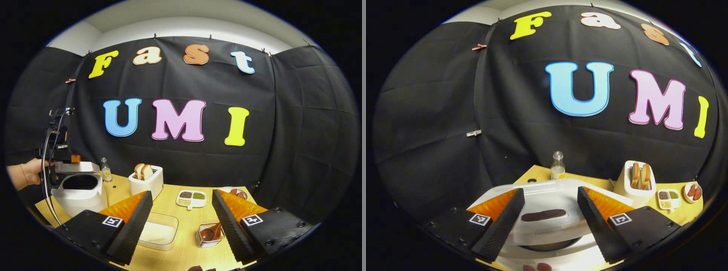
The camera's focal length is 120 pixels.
The Euclidean distance from the toaster at (x=632, y=195) to point (x=572, y=51) measures 0.71 metres.
Of point (x=612, y=186) and the toaster at (x=632, y=195), the one nearer the lens is the toaster at (x=632, y=195).
Of point (x=620, y=161) and point (x=516, y=103), the one sitting further away is point (x=516, y=103).
Of the pair point (x=600, y=58) and point (x=491, y=61), the one farther out is point (x=491, y=61).
